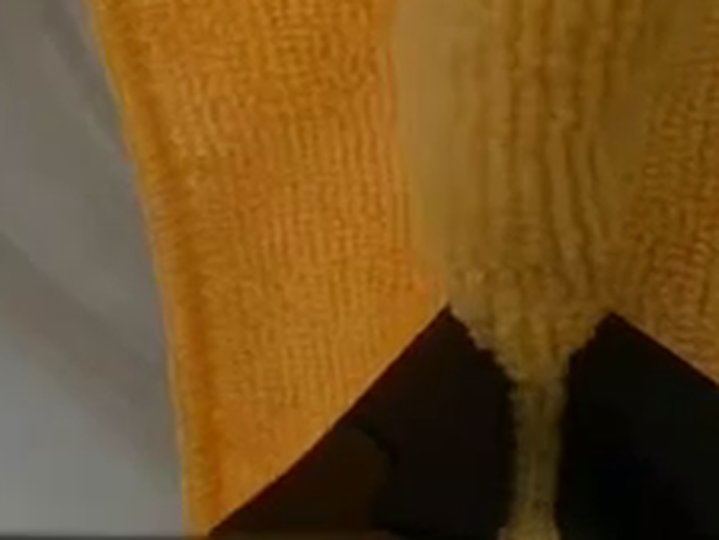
camera distance the spot at pixel (103,385) minus the spot at pixel (394,126): 4 cm.
less depth (the spot at pixel (225,321) vs the spot at pixel (1,452)): The spot at pixel (225,321).
depth to the spot at pixel (231,241): 15 cm.
farther one between the spot at pixel (333,381) and the spot at pixel (688,289): The spot at pixel (333,381).
direct distance the spot at pixel (394,126)–the spot at pixel (1,452): 10 cm.
